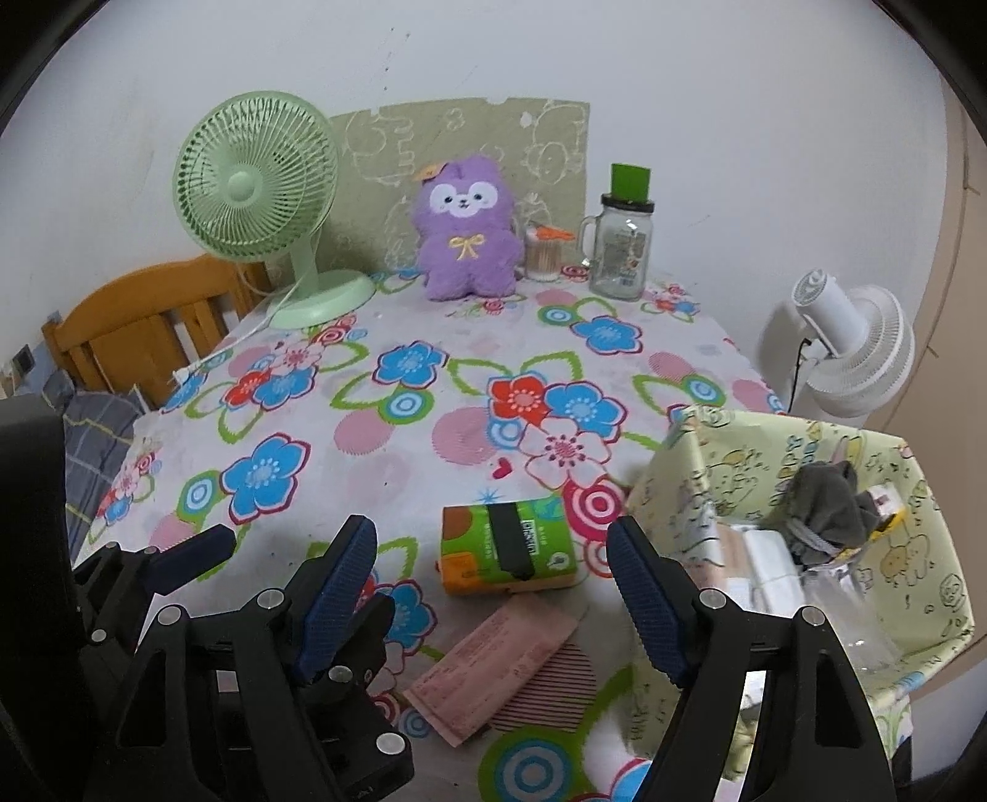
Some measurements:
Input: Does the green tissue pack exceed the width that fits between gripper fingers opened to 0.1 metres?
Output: No.
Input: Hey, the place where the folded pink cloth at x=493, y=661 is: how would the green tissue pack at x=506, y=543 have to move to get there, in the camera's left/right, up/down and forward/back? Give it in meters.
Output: 0.007 metres to the left, 0.053 metres down and 0.035 metres back.
